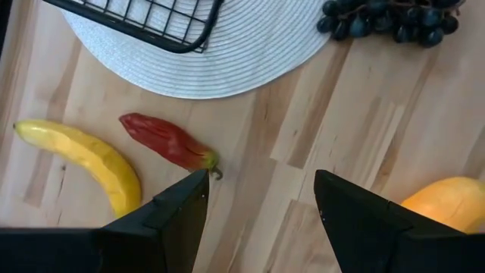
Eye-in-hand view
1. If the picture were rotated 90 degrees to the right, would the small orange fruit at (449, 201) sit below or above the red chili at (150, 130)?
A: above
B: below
B
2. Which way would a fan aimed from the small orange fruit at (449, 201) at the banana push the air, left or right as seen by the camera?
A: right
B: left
B
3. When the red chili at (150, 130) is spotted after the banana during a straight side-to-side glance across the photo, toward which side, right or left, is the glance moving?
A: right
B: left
A
